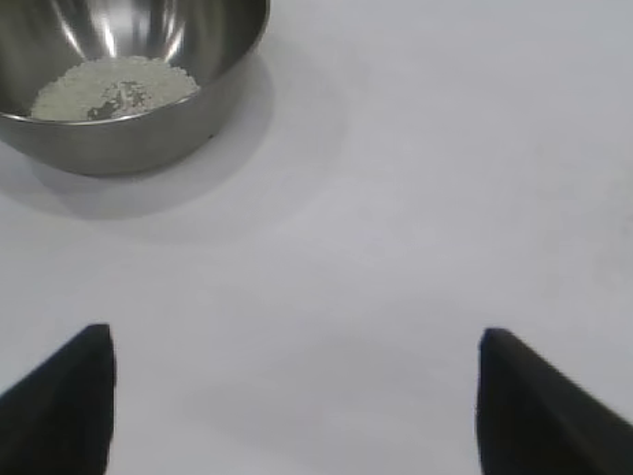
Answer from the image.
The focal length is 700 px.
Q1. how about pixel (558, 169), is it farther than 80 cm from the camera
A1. No.

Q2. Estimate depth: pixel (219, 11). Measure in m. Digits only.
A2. 0.348

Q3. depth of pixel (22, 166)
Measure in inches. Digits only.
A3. 12.7

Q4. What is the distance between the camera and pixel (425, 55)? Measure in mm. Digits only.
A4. 389

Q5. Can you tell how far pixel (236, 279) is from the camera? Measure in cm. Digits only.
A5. 29.5

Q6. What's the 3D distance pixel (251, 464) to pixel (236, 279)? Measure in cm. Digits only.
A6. 7.6

